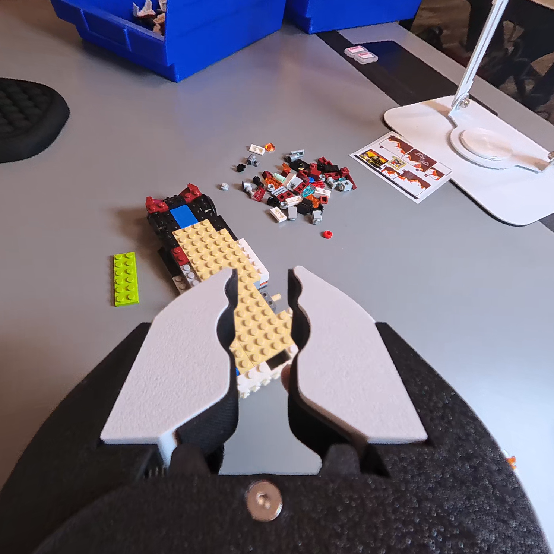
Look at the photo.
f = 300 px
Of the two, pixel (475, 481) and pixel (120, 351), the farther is pixel (120, 351).
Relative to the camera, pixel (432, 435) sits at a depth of 6.3 cm.
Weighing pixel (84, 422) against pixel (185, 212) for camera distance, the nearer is pixel (84, 422).
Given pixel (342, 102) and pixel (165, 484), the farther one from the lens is pixel (342, 102).
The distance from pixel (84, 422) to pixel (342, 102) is 47.4 cm.
